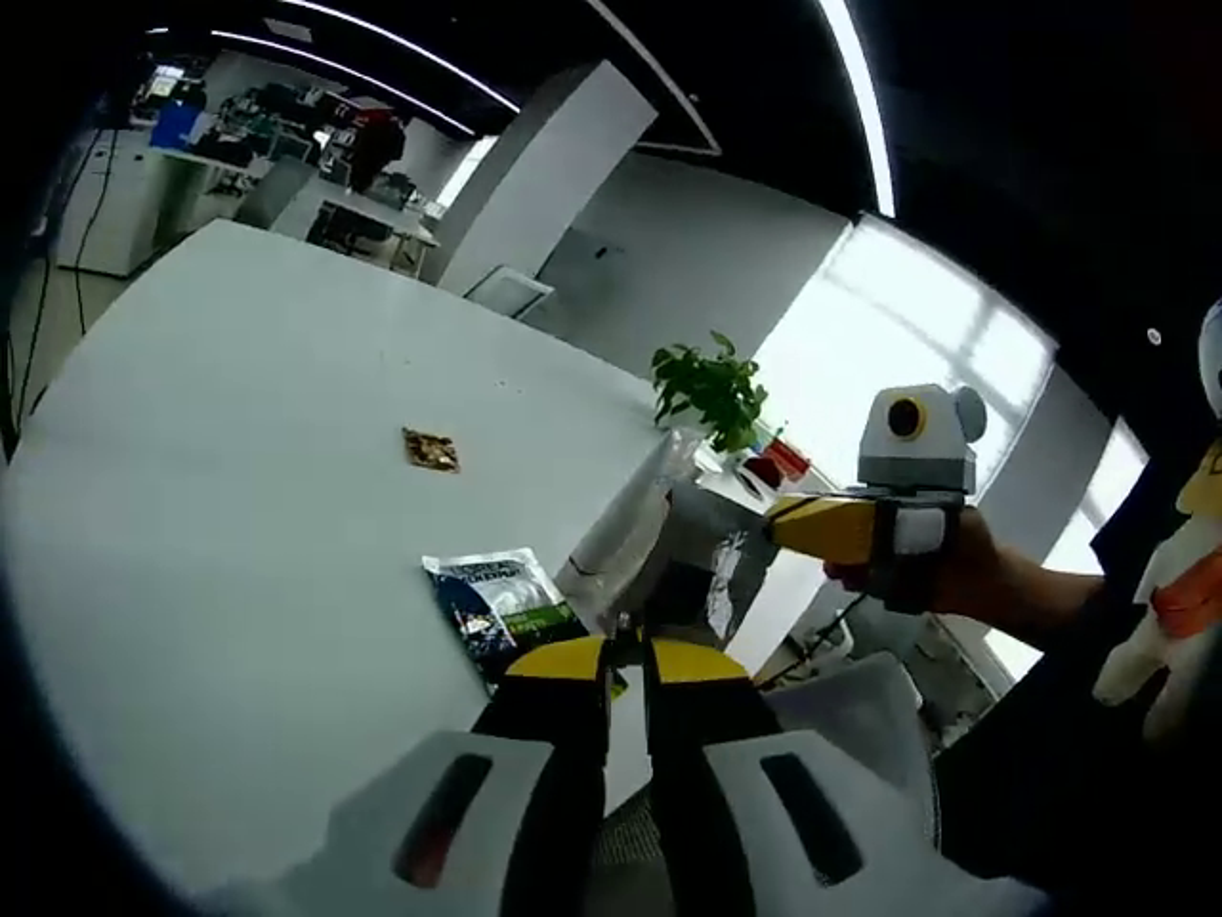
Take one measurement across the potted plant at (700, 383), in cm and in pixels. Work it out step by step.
Actual span ~ 36.4 cm
Edge pixels: (653, 361), (758, 411)
Span in the image = sqrt((758 - 653)**2 + (411 - 361)**2) = 116 px
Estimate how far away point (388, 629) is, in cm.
21.6
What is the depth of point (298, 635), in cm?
16.4
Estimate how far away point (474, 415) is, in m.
0.544
